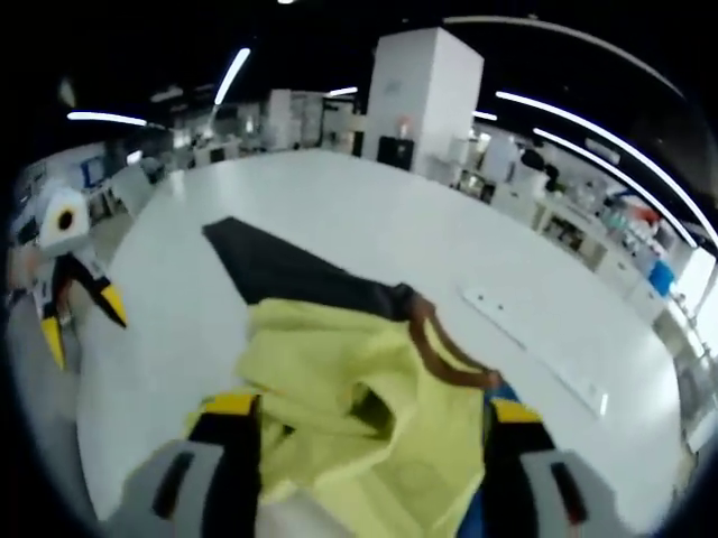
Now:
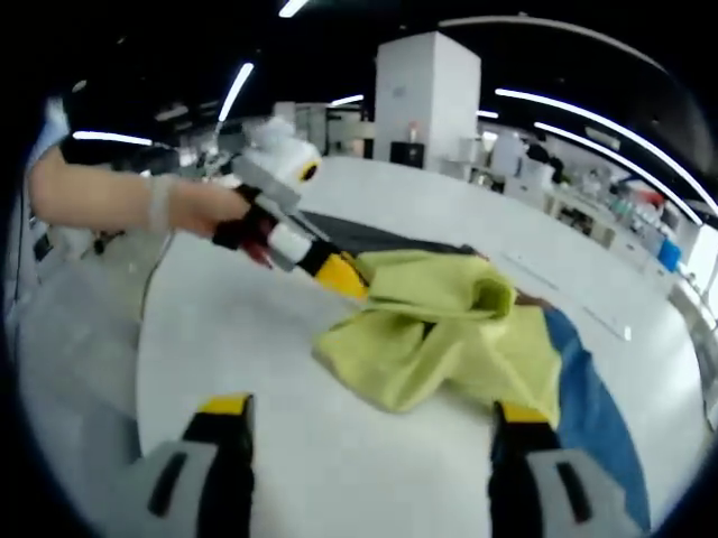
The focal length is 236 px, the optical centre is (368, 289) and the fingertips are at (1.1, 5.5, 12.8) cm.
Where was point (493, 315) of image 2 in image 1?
[373, 435]
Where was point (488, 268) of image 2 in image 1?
[388, 354]
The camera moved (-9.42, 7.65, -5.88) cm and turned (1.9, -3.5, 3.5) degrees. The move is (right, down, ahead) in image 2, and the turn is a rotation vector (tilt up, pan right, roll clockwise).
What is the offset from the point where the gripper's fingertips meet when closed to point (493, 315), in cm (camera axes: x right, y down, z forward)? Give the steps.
Same point in image 1: (373, 435)
Lens distortion: too large to triangulate
Depth ≈ 18.7 cm
Right of the camera ≈ 11.0 cm
Down from the camera ≈ 2.3 cm
Offset = (right, down, depth) - fingertips = (11.0, 2.3, 18.7) - (1.1, 5.5, 12.8) = (9.9, -3.2, 5.9) cm
Between the fingers? no
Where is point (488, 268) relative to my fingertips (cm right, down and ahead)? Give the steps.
Same point in image 1: (388, 354)
Lens distortion: small
Corrected for the turn = (388, 354) rotated by (-1.9, 3.5, -3.5) degrees = (407, 361)
Shift in y = 361 - 268 = 93 px
Pixels from centre = 361 - 289 = 72 px
Depth = (focal length × move down - pixels from centre × move ahead) / shift = (236 × 7.65 - 72 × (-5.88)) / 93 = (1805.4 - (-423.36)) / 93 = 2228.76 / 93 = 24.0 cm
Right of the camera ≈ 13.5 cm
Down from the camera ≈ -2.3 cm
Offset = (right, down, depth) - fingertips = (13.5, -2.3, 24.0) - (1.1, 5.5, 12.8) = (12.4, -7.8, 11.2) cm
Between the fingers? no
